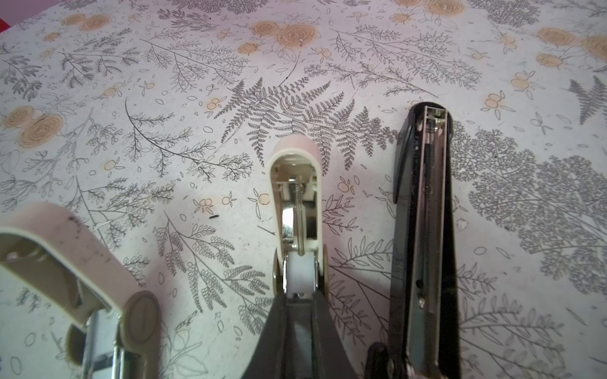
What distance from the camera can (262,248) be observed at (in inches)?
5.29

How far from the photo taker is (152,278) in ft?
0.431

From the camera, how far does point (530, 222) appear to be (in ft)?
0.424

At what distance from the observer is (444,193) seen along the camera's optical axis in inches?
4.52

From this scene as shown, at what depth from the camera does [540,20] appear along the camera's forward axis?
0.218 metres

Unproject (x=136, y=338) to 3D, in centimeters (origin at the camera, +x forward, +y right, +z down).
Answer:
(10.3, -7.9, 7.0)

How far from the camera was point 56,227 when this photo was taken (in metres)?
0.081

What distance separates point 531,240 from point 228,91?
0.248 m

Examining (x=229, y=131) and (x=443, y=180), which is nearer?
(x=443, y=180)

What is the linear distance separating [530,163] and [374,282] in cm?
13.7

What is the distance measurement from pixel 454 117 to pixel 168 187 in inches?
8.98

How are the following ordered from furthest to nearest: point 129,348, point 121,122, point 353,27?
1. point 353,27
2. point 121,122
3. point 129,348

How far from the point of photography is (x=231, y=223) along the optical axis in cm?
14.4

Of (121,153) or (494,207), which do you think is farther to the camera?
(121,153)

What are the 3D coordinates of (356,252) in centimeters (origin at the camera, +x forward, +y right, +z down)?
(12.9, 3.4, 3.9)

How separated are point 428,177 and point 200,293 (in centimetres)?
14.4

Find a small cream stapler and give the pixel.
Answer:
(296, 196)

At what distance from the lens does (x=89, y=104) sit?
0.212 m
